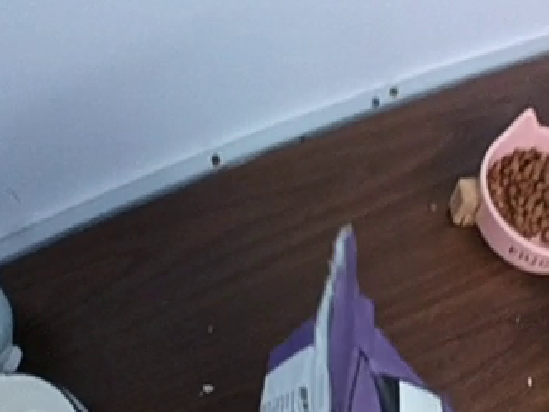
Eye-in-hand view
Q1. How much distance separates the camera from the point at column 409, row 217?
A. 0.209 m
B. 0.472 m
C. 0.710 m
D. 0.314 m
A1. B.

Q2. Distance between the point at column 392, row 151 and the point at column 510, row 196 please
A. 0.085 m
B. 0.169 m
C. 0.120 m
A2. C.

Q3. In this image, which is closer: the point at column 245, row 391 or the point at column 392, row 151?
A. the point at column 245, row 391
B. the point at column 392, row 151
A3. A.

